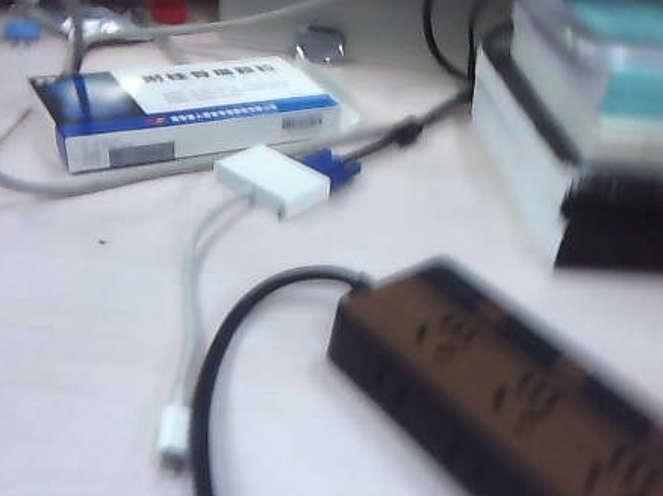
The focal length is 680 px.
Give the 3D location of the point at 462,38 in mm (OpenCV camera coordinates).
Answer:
(113, -180, 604)

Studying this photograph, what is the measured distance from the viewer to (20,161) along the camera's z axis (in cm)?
42.3

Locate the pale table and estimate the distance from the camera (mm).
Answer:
(15, 378), 282 mm

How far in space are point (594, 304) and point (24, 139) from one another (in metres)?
0.358

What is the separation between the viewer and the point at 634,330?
0.353 m

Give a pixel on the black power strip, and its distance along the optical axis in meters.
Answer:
(574, 452), 0.243 meters

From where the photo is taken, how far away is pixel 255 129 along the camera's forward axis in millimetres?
464

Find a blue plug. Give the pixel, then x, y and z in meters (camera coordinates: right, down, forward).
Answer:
[333, 167], at (0.001, -0.051, 0.435)

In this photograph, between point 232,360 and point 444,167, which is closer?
point 232,360

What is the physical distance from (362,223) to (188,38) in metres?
0.317

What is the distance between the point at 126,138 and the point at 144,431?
0.215 m

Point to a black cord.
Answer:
[202,424]

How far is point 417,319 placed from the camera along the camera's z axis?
0.964 feet

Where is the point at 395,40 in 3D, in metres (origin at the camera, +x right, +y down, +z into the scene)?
(0.057, -0.183, 0.619)

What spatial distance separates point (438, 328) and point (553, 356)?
0.049 m

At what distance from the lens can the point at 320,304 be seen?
0.343 m

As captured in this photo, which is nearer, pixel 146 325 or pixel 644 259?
pixel 146 325

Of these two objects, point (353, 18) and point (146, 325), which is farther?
point (353, 18)

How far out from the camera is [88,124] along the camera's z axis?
420mm

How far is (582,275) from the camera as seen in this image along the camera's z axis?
38.8 centimetres

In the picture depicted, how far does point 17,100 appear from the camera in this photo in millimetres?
491
